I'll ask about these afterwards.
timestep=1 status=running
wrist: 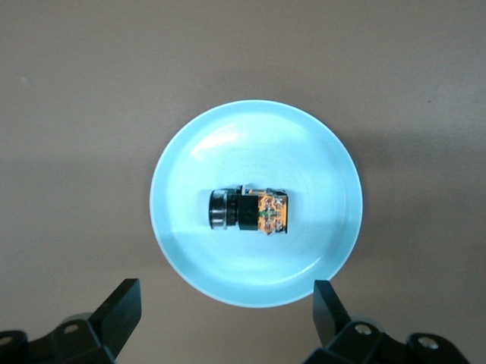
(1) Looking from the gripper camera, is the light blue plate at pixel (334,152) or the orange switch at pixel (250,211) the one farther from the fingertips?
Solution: the light blue plate
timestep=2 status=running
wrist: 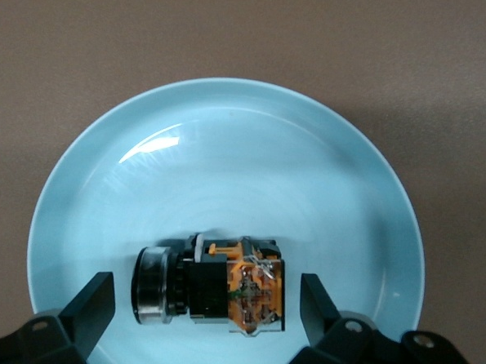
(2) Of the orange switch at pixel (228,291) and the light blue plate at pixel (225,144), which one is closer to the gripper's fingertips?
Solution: the orange switch
